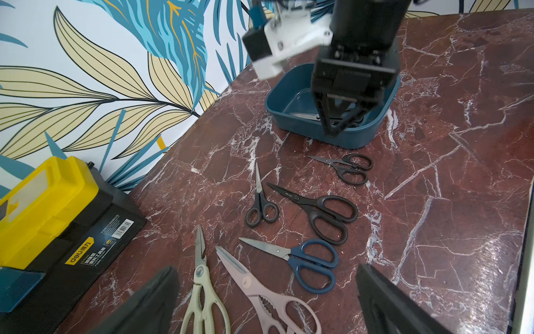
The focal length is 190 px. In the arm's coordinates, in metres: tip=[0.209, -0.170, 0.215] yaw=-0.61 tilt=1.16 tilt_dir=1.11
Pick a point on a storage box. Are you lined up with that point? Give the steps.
Storage box: at (300, 130)
Where the gripper would land if it went straight down: (317, 302)
Gap right in the picture ~ 0.016 m (as if seen from straight overhead; perspective puts the point's pixel left of the landing spot)
Gap up in the picture ~ 0.279 m
Picture right, in the arm's axes = (cos(yaw), sin(yaw)) = (cos(-0.61), sin(-0.61)) = (0.820, -0.573)
Picture up, in the arm's axes = (-sin(yaw), cos(yaw)) = (0.573, 0.820)
Move = gap right * picture right + gap up * picture up = 0.016 * (0.820, -0.573) + 0.279 * (0.573, 0.820) = (0.173, 0.220) m
New position = tip + move = (0.209, -0.170) + (0.173, 0.220) = (0.382, 0.050) m
Distance to move = sqrt(0.173**2 + 0.220**2) = 0.280 m
Lined up (within 0.02 m)? 0.280 >= 0.02, so no
